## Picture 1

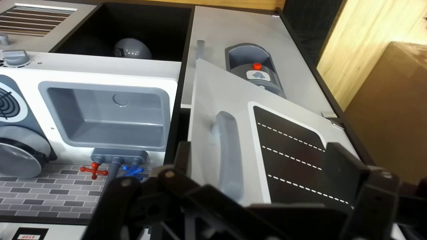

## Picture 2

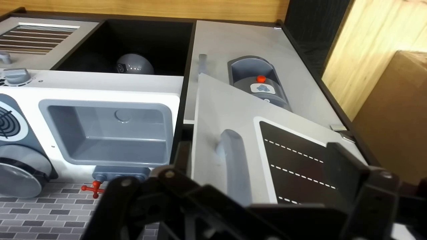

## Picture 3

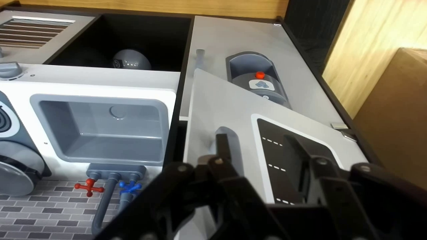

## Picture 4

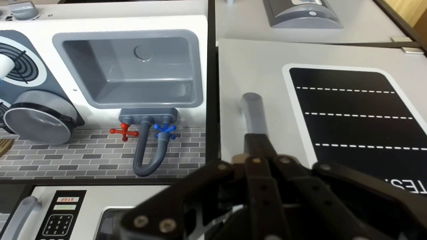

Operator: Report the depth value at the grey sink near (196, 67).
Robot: roughly 46.1cm
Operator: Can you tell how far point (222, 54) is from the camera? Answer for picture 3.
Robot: roughly 58.2cm
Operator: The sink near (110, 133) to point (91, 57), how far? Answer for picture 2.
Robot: roughly 25.4cm
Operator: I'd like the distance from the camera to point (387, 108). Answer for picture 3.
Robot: roughly 58.3cm
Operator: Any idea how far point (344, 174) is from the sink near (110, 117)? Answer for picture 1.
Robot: roughly 58.7cm
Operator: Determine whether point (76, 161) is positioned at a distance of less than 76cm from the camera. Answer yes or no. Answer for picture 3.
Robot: yes
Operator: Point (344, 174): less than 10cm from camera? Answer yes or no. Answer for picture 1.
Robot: no
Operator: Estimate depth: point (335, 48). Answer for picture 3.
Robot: roughly 57.1cm
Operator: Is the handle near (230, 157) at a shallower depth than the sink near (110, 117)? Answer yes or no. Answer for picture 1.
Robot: yes
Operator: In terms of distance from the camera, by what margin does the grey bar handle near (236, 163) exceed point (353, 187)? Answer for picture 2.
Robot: roughly 6.2cm
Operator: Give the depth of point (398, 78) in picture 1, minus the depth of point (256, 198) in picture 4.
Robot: 46.5cm
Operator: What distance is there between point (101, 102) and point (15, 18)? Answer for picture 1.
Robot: roughly 37.6cm
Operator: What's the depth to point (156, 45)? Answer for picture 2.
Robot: roughly 84.6cm
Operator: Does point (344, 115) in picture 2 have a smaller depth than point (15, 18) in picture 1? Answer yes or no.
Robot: yes
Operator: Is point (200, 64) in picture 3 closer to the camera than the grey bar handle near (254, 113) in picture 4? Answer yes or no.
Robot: no
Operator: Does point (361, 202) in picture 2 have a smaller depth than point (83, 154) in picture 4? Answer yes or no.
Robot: yes
